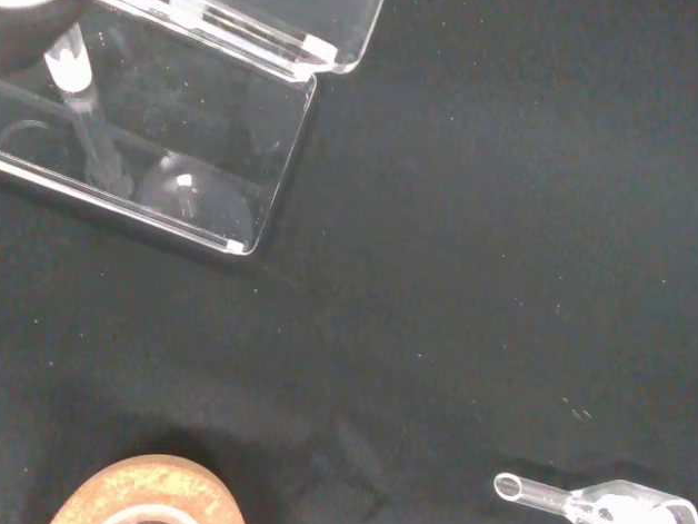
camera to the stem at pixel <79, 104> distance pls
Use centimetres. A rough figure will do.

30 centimetres

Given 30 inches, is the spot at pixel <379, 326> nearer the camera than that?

yes

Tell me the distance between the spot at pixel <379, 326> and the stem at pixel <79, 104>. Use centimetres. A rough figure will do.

17 centimetres

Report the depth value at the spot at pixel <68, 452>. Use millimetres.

279 millimetres

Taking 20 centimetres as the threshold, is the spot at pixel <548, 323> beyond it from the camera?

yes

